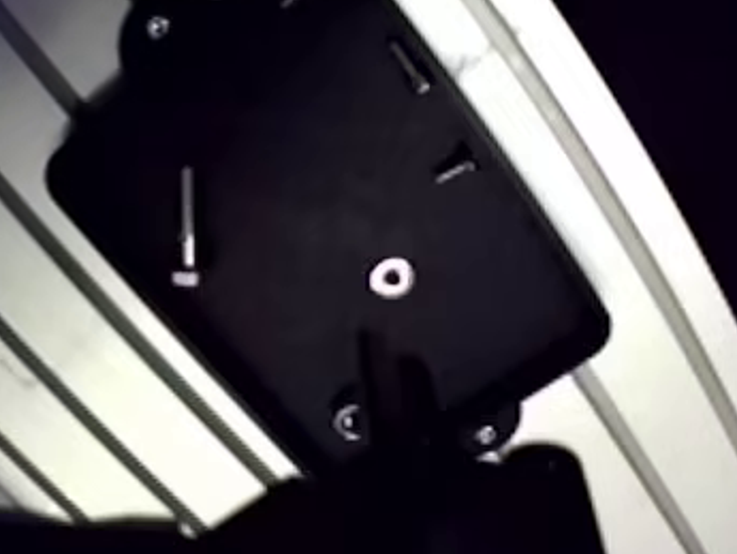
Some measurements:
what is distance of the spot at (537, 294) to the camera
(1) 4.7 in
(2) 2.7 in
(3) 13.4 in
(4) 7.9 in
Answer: 3
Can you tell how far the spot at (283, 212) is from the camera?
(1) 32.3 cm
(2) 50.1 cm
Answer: 1
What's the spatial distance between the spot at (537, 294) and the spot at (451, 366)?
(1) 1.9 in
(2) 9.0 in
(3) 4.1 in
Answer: 1
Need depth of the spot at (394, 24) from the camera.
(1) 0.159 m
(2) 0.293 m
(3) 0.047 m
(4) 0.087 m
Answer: 2
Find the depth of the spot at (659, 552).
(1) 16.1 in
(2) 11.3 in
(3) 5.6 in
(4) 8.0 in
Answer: 1
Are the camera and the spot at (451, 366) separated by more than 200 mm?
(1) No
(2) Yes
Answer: 2
